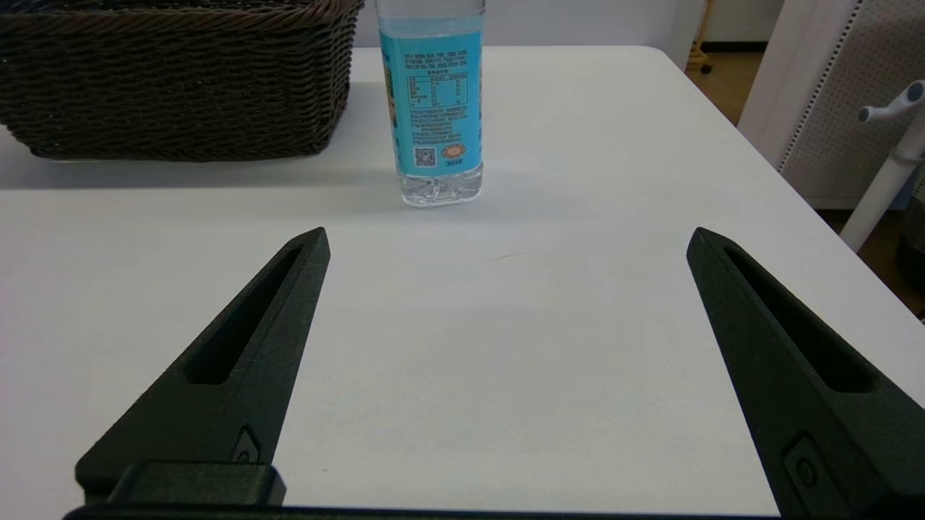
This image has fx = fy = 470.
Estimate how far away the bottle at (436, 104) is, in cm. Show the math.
Physical size ≈ 5.1 cm
Endpoints: (389, 104), (481, 104)
Size in the image = 481 - 389 = 92 px
Depth = focal length · physical size / size in the image = 470 · 5.1 / 92 = 26.1 cm
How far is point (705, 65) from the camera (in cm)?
247.0
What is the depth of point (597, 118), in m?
0.407
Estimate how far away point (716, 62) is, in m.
2.510
